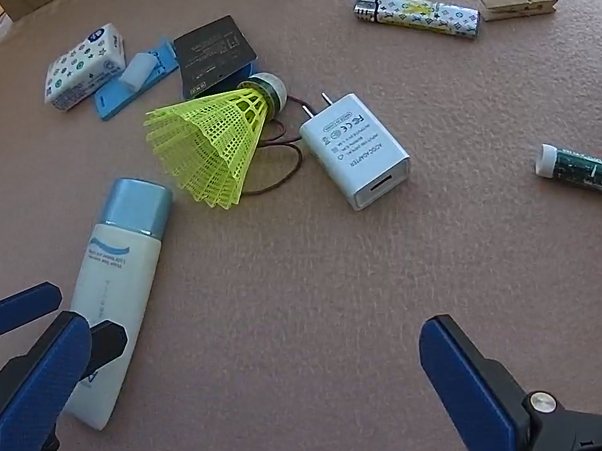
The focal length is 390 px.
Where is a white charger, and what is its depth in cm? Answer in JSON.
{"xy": [356, 150], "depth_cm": 17.1}
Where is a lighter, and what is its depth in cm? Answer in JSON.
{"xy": [416, 14], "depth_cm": 20.0}
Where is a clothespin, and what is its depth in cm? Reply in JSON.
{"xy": [518, 5], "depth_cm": 17.9}
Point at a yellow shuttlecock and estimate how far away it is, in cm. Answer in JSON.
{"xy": [214, 144], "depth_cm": 17.7}
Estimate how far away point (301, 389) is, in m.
0.161
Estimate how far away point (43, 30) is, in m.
0.407
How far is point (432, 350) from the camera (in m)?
0.093
